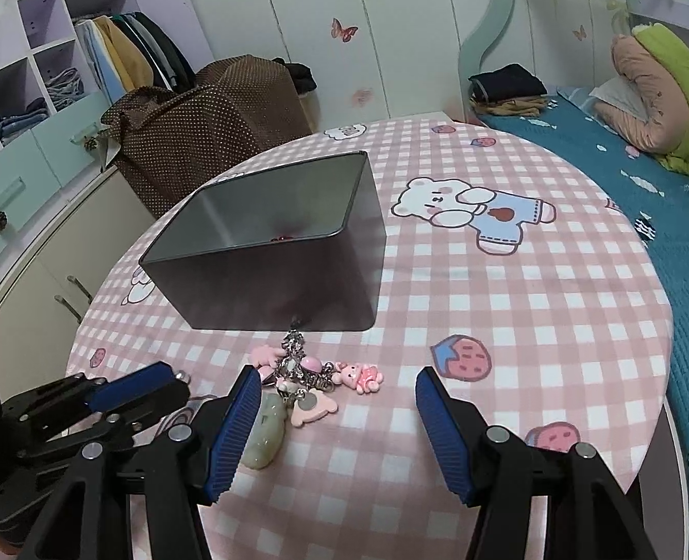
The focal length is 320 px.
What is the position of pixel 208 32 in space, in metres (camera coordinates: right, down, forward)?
(-0.634, -1.200, 1.076)

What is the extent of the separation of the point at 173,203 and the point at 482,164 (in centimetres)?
99.4

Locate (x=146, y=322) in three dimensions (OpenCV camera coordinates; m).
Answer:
(-0.177, 0.037, 0.244)

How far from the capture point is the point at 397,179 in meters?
0.298

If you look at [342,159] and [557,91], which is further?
[557,91]

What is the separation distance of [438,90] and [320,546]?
5.381 feet

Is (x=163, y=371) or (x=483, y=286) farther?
(x=483, y=286)

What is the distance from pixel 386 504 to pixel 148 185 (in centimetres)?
113.0

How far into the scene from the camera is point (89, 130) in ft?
2.393

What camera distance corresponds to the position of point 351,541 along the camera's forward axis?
100 millimetres

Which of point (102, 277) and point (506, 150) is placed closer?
point (506, 150)

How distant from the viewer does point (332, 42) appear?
3.804 feet

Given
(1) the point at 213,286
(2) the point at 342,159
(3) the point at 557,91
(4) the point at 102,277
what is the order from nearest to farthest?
(1) the point at 213,286 → (2) the point at 342,159 → (4) the point at 102,277 → (3) the point at 557,91

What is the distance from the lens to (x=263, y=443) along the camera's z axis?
0.138 metres

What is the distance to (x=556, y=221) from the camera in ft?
0.662

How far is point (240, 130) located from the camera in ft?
2.477

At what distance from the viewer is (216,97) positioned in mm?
690

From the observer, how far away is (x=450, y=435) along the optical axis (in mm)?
80

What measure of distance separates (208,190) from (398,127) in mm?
288

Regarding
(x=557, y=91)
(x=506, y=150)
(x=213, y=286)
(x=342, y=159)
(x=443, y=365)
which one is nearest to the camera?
(x=443, y=365)

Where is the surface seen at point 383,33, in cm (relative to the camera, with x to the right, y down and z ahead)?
(18.2, -111.8, 111.7)

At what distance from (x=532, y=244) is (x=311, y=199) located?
164 millimetres

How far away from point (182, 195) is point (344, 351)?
3.176 feet
